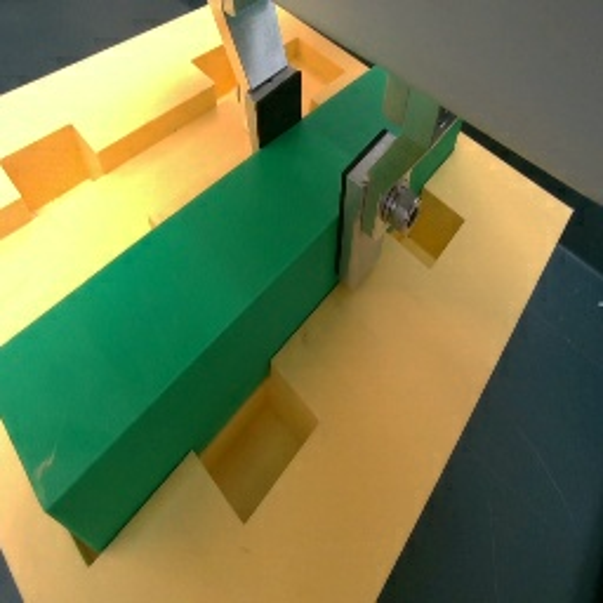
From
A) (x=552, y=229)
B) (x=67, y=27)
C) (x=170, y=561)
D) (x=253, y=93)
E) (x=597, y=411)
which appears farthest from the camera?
(x=67, y=27)

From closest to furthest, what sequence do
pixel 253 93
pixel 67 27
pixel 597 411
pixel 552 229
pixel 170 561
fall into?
pixel 170 561, pixel 253 93, pixel 552 229, pixel 597 411, pixel 67 27

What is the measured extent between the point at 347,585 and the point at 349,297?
7.3 centimetres

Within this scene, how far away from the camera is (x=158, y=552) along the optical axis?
9.7 cm

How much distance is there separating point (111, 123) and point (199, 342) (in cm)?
12.8

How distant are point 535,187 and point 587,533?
123mm

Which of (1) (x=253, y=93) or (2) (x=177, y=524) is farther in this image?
(1) (x=253, y=93)

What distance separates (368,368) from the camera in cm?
12.8

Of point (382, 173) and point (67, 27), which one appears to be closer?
point (382, 173)

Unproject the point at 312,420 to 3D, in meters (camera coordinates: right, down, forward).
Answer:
(0.006, 0.030, 0.122)

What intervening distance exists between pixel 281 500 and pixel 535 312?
190mm

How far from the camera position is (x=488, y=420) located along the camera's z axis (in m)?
0.184

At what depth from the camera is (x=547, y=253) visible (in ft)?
0.530

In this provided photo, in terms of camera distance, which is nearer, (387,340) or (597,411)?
(387,340)

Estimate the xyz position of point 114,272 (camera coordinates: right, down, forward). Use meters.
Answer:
(-0.051, -0.006, 0.103)

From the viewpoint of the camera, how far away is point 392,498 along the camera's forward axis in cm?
10.9

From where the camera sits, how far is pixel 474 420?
0.601 ft

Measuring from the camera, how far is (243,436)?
0.440ft

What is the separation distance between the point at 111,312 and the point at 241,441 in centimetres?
5.9

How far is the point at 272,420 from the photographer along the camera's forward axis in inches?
5.45

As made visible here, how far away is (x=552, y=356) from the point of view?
0.670ft

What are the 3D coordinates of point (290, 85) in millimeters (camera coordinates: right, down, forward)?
(-1, -58, 131)

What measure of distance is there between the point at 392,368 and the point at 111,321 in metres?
0.090
